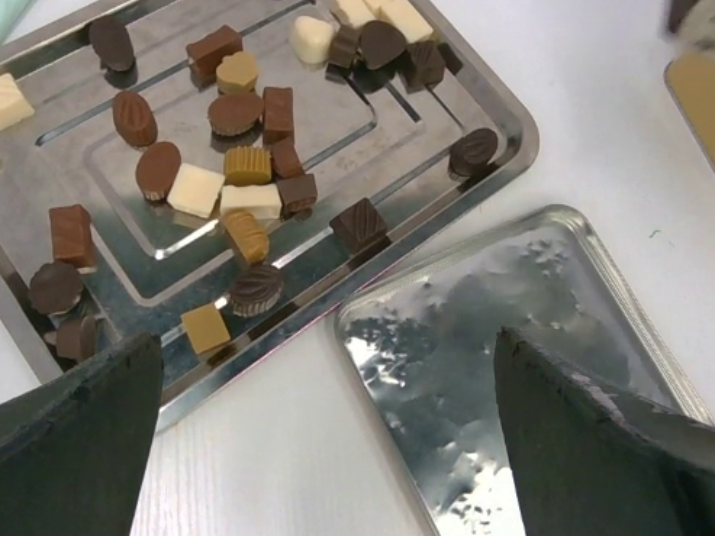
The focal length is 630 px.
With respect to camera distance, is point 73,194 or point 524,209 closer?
point 73,194

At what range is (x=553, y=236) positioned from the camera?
0.414 metres

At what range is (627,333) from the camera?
0.400m

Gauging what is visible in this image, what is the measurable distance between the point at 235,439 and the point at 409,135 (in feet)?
0.737

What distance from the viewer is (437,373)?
0.371 metres

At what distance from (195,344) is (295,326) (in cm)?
5.7

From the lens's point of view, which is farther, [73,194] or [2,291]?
[73,194]

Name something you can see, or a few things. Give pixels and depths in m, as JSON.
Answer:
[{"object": "chocolate", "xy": [240, 165], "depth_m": 0.369}]

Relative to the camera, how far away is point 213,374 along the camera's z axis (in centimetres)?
34.5

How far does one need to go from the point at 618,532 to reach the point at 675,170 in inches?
16.72

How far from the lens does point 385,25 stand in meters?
0.425

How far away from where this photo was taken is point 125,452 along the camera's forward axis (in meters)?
0.118

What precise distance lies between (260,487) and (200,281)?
0.121 m

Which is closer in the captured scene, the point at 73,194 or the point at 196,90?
the point at 73,194

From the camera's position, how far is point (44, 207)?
36.5 centimetres

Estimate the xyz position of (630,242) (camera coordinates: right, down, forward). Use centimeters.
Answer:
(18.2, -1.7, 42.5)

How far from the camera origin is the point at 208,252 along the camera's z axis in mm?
373

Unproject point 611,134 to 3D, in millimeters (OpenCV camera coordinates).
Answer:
(180, -96, 450)
